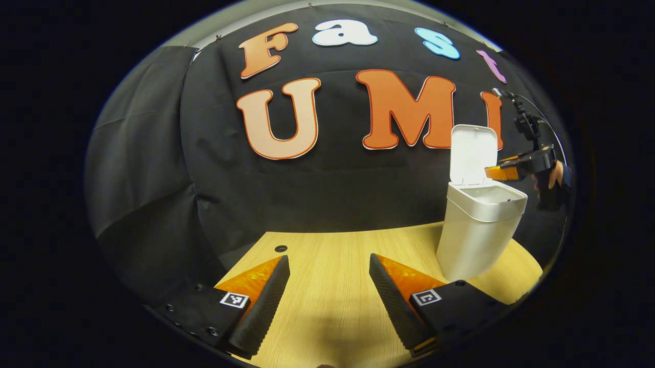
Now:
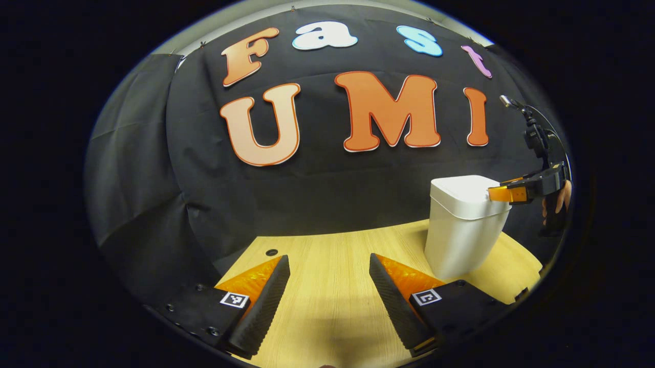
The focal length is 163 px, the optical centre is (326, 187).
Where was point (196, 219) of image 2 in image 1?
[205, 211]
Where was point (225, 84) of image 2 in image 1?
[242, 76]
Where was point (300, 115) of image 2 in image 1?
[320, 109]
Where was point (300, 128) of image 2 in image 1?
[319, 122]
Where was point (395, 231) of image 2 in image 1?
[407, 232]
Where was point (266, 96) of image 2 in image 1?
[285, 89]
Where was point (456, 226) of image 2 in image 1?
[470, 229]
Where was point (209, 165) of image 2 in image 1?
[222, 157]
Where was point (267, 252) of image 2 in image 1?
[276, 248]
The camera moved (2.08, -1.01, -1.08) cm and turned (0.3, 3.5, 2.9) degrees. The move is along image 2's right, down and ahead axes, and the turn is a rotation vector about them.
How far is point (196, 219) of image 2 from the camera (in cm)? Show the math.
Match in image 1: (205, 211)
Lens distortion: too large to triangulate
Depth ≈ 52.5 cm
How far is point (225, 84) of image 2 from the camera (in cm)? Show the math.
Match in image 1: (242, 76)
Lens distortion: too large to triangulate
Depth ≈ 40.3 cm
